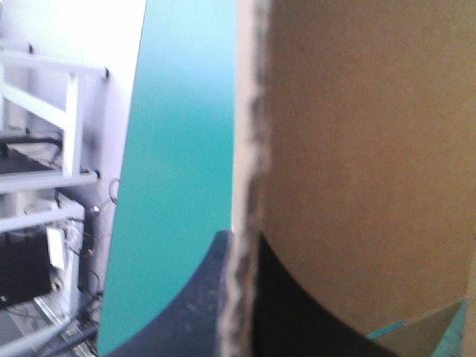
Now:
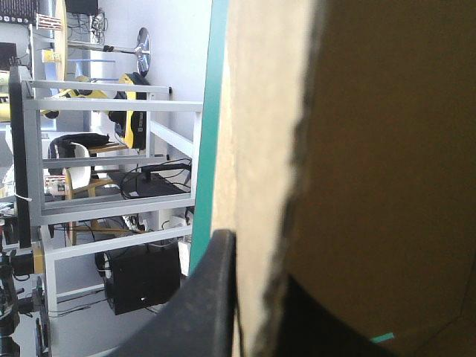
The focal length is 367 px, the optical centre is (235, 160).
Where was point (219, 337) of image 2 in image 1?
on the gripper
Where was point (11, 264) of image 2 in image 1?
out of view
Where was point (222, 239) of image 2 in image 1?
on the gripper
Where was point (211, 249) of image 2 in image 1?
on the gripper
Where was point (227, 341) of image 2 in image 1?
on the gripper
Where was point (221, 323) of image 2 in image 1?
on the gripper
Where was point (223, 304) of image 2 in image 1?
on the gripper
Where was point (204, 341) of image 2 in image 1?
on the gripper
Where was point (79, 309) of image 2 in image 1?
out of view
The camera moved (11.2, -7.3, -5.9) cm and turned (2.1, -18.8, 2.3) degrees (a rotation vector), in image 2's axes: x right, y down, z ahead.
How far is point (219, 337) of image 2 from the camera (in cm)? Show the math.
Match in image 1: it moves with the camera, so can't triangulate
Estimated depth ≈ 6.3 cm
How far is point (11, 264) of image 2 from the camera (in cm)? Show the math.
Match in image 1: out of view, so can't triangulate
Estimated depth ≈ 193.3 cm
